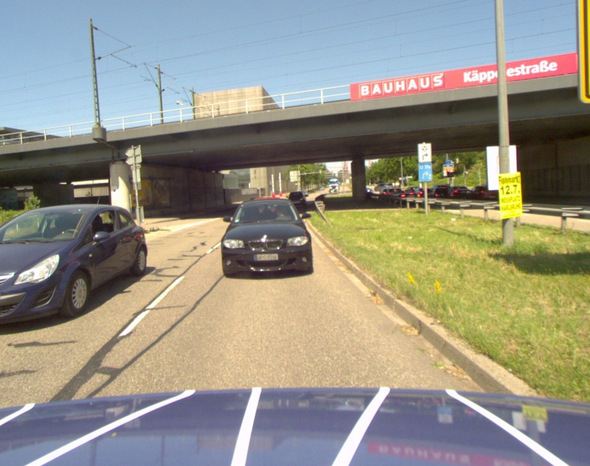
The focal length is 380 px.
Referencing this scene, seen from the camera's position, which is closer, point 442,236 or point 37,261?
point 37,261

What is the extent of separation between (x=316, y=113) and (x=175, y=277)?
17492 millimetres

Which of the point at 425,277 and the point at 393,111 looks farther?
the point at 393,111

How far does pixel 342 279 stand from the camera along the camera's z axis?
7347mm

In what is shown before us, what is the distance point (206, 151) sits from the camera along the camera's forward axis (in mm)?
27004

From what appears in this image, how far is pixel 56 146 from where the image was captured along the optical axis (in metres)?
27.8

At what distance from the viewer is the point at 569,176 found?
32.5m

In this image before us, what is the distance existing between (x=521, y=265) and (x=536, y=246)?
2391 millimetres

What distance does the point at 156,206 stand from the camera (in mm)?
33473

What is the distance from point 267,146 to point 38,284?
2316 centimetres

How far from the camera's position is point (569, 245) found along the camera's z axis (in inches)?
387

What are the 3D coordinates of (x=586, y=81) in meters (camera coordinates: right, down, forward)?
(3.31, -1.76, 4.58)

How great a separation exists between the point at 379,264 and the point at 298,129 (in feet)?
63.5

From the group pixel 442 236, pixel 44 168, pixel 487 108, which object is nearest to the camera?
pixel 442 236

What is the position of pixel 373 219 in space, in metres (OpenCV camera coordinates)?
(3.68, -0.69, 18.90)

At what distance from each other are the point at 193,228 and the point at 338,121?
11788 millimetres

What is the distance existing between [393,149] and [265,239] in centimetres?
3153

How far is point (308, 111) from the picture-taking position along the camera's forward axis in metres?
22.8

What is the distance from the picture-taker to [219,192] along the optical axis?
52732mm

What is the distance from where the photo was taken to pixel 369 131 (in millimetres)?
24273

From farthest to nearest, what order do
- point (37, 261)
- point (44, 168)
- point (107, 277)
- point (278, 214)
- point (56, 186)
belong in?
point (56, 186), point (44, 168), point (278, 214), point (107, 277), point (37, 261)

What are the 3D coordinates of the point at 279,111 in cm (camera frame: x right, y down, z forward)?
(-111, -773, 2349)
